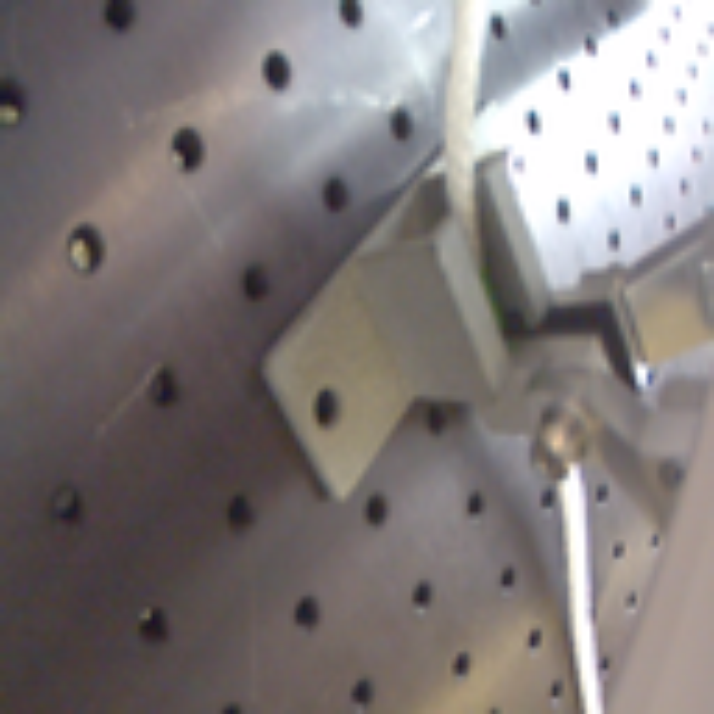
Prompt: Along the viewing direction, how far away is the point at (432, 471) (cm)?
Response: 14.6 cm

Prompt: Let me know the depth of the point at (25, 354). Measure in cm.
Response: 8.9 cm

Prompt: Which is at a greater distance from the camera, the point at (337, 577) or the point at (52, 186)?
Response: The point at (337, 577)

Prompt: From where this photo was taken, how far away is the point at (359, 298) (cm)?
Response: 12.7 cm

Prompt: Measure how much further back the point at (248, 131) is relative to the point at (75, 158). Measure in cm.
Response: 2.1 cm

